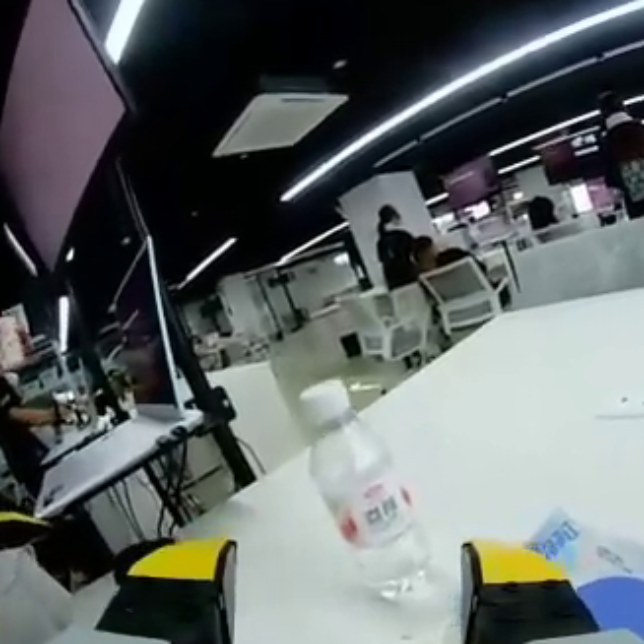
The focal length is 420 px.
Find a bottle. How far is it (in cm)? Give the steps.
Position in the image: (361, 489)
Endpoints: (328, 504), (395, 471)
Span in pixels = √((395 − 328)² + (504 − 471)²) = 75 px
True span ≈ 5.2 cm
Distance = focal length × true span ÷ span in pixels = 420 × 5.2 ÷ 75 = 29.1 cm
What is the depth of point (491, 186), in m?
3.185
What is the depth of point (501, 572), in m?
0.085
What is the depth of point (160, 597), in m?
0.070
